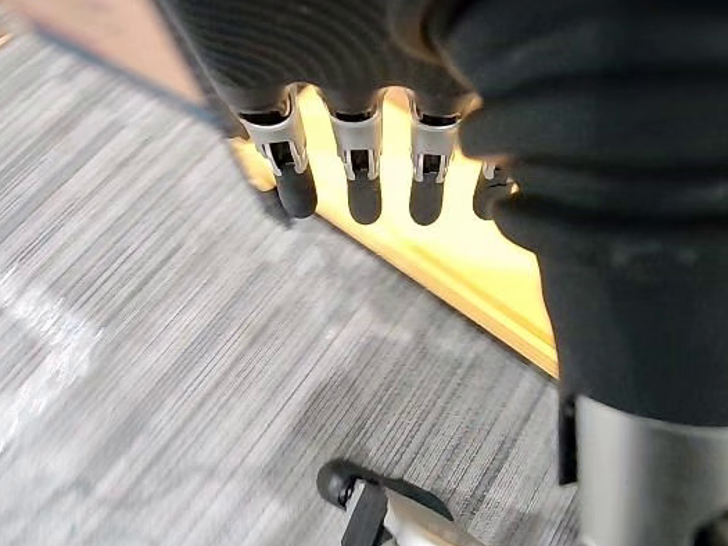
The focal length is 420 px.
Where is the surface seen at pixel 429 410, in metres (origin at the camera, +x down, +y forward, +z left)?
(0.192, 0.570, -0.090)

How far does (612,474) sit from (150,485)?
634 millimetres

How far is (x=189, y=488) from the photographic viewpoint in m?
0.56

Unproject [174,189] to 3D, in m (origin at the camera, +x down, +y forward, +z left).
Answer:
(-0.136, 0.723, 0.307)

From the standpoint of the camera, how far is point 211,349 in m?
0.62

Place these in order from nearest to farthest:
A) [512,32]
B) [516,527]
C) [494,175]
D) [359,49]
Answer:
[512,32] < [359,49] < [494,175] < [516,527]

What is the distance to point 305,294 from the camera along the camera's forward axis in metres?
0.64

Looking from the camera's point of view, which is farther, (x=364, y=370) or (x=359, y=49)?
(x=364, y=370)

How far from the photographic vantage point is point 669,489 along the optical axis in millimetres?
72

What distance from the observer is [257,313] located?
63.2 centimetres

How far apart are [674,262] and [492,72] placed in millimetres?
36

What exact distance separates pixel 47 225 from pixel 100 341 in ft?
0.74

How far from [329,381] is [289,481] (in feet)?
0.44

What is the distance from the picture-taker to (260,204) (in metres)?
0.69

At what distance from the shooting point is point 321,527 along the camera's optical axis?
53.9 cm

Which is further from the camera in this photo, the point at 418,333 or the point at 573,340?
the point at 418,333

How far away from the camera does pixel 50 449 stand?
0.59 metres
